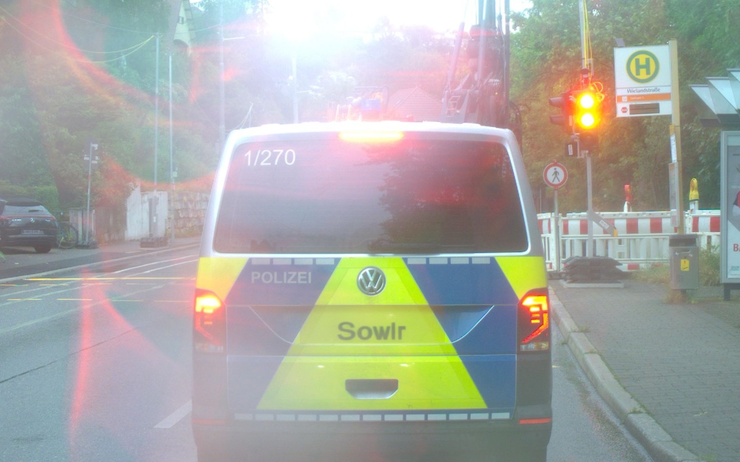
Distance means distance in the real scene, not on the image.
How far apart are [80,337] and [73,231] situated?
82.9ft

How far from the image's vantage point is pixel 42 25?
5057 cm

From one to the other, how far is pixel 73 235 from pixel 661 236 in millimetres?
21264

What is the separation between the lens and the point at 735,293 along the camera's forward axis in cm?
1926

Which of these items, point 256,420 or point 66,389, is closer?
point 256,420

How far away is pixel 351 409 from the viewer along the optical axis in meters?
6.96

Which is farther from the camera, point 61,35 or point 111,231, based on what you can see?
point 61,35

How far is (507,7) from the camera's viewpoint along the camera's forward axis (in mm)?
57922

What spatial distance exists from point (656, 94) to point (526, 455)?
12800mm

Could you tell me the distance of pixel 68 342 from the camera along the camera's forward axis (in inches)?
606

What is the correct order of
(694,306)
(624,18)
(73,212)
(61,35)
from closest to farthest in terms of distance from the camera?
1. (694,306)
2. (624,18)
3. (73,212)
4. (61,35)

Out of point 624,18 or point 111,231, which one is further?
point 111,231

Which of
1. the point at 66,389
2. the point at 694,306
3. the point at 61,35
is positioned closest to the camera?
the point at 66,389

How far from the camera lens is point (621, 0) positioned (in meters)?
34.2

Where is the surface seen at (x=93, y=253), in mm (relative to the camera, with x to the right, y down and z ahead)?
(-6933, 568, 36534)

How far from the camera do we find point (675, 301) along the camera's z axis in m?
19.2

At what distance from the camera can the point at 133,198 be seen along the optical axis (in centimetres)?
4422

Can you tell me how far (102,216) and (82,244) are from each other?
1.01 metres

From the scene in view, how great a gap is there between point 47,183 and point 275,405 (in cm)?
3672

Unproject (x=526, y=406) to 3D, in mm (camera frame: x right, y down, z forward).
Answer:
(751, 831, 6977)

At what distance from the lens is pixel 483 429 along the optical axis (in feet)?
23.1

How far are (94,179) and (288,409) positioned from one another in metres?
36.4

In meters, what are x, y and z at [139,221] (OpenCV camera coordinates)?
(-7.33, -0.28, 46.31)
